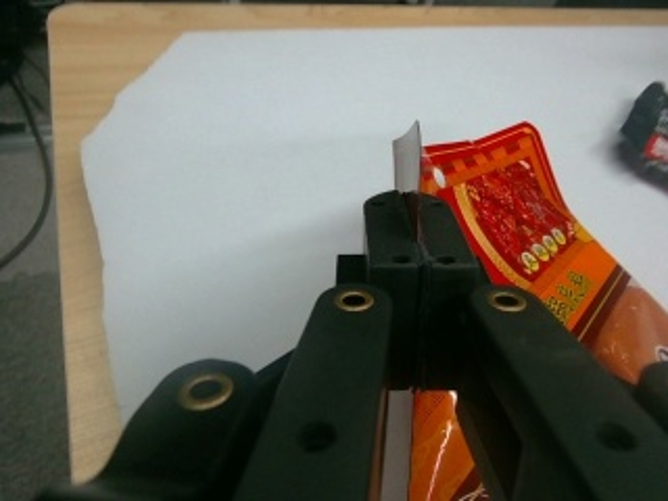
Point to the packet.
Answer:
[527, 224]

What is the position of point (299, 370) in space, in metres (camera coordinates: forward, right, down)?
(0.062, -0.004, 0.016)

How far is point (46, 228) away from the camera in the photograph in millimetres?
996

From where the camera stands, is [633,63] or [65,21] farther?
[633,63]

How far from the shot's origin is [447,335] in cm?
8.7

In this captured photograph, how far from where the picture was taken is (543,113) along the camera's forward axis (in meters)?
0.329

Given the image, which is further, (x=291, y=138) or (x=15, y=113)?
(x=15, y=113)

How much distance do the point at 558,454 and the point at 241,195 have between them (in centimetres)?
20.9

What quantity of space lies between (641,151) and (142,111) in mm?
323

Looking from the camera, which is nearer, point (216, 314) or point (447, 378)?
point (447, 378)

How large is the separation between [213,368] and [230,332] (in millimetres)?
129

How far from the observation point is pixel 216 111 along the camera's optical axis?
0.901 feet

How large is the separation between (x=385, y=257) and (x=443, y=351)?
22 millimetres

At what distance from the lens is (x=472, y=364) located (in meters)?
0.080

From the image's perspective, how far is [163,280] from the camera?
0.202 m

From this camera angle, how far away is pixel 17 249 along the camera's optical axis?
0.954m

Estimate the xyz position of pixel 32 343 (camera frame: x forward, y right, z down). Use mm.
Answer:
(845, -531, 165)

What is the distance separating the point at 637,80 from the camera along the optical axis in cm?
39.0
